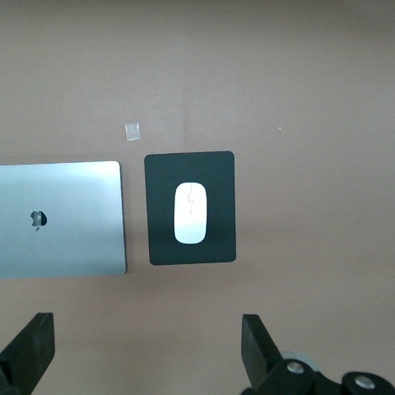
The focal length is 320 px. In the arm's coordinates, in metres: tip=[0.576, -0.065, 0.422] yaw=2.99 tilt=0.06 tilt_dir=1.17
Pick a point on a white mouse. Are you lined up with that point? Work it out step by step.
White mouse: at (190, 213)
Where the gripper would land: (166, 201)
Offset right in the picture ≈ 0.044 m
Offset up in the picture ≈ -0.022 m
Picture right, in the arm's axes = (cos(yaw), sin(yaw)) = (cos(2.99), sin(2.99)) = (-0.989, 0.151)
Picture up, in the arm's axes = (-sin(yaw), cos(yaw)) = (-0.151, -0.989)
Move = offset right × picture right + offset up × picture up = 0.044 × (-0.989, 0.151) + (-0.022) × (-0.151, -0.989) = (-0.040, 0.028) m
Goal = tip + move = (0.576, -0.065) + (-0.040, 0.028) = (0.536, -0.037) m
Distance to move = √((-0.040)² + 0.028²) = 0.049 m
Lined up (within 0.02 m)? 0.049 ≥ 0.02, so no
